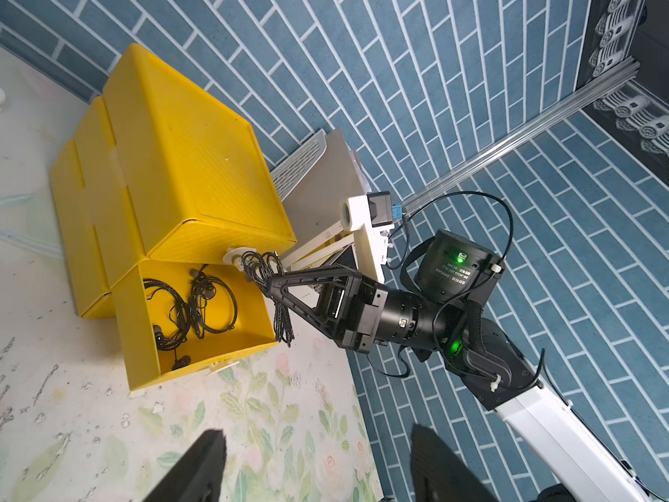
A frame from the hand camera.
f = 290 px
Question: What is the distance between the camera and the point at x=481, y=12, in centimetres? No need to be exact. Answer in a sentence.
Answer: Along the camera's viewing axis, the point at x=481, y=12 is 61 cm out.

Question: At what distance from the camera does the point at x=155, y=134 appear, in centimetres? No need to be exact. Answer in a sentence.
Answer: From where the picture was taken, the point at x=155, y=134 is about 27 cm away.

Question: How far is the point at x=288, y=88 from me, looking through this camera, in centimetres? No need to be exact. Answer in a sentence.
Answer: The point at x=288, y=88 appears at a camera distance of 61 cm.

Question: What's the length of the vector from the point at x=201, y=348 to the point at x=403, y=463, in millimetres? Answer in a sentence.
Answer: The distance separating the point at x=201, y=348 and the point at x=403, y=463 is roughly 668 mm.

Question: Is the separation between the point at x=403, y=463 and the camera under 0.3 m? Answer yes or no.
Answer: No

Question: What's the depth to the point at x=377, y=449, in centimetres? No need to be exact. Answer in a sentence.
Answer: From the viewpoint of this photo, the point at x=377, y=449 is 78 cm away.

